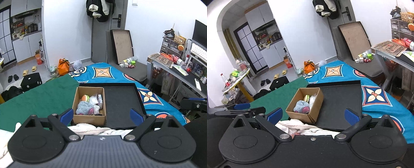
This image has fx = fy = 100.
From this vantage point, how far off is the blue plush toy near (84, 109)? Reply in plain English.
About 45cm from the camera.
I need to know which is nearer the camera, the black tray near (121, 100) or the blue patterned blanket near (103, 72). Reply in plain English.
Going with the black tray.
Report the depth value at the white fluffy cloth near (98, 129). Reply in plain English.
39cm or so.
I'm trying to tell which is farther from the camera, the green cloth near (38, 98) or the cardboard box near (89, 117). Reply in plain English.
The green cloth is further.
i need the depth for the burger-shaped soft toy near (85, 98)
Reply in plain English.
Approximately 54cm.
Quick one: the surface at (135, 7) or the desk near (173, 69), which is farther out from the camera? Reply in plain English.
Probably the surface at (135, 7).
Please give distance of the green cloth near (38, 98) from the blue plush toy near (84, 109). Reply in plain English.
The distance is about 39cm.
